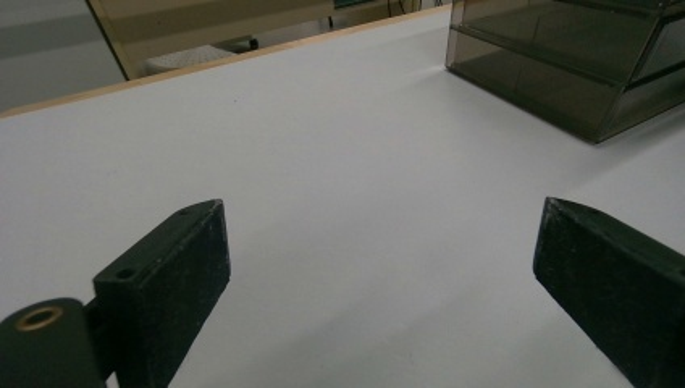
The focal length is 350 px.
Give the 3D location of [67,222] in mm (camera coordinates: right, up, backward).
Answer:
(-147, -15, -186)

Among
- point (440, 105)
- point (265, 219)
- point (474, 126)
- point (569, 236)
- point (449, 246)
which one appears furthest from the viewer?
point (440, 105)

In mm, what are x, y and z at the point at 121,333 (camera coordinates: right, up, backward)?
(-39, -24, -61)

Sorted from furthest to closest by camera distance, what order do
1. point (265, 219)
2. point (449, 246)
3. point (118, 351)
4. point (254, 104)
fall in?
point (254, 104) > point (265, 219) > point (449, 246) > point (118, 351)

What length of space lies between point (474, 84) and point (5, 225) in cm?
31.2

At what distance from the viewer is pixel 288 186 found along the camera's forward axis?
19.6 centimetres

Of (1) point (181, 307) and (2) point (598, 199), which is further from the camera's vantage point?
(2) point (598, 199)

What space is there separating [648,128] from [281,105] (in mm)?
241

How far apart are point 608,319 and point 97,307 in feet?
0.327

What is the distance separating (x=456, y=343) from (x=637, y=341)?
0.214 ft

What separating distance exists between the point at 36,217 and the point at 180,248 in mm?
179

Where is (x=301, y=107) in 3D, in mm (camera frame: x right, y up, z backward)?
(-31, 64, -261)

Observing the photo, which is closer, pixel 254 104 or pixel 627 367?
pixel 627 367

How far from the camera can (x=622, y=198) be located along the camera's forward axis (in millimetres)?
173

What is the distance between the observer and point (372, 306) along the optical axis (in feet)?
0.455

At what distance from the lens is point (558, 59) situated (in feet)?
0.669

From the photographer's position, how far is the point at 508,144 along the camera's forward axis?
211 mm

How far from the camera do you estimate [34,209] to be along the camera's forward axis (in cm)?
19.6

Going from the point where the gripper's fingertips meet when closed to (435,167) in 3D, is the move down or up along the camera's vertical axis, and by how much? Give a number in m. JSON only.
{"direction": "up", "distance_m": 0.023}

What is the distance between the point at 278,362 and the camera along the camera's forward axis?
125 millimetres

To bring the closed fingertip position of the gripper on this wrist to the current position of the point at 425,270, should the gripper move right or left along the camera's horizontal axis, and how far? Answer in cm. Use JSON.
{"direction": "right", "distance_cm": 2.6}

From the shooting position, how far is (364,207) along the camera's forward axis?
0.588 ft

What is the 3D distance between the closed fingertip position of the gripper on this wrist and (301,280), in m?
0.054

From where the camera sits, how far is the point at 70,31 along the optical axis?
3.269 feet

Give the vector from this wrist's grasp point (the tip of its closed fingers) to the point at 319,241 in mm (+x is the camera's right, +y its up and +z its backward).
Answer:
(-21, -15, -51)

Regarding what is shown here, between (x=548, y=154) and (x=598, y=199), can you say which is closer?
(x=598, y=199)

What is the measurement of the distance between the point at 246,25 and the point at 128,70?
1.401 feet
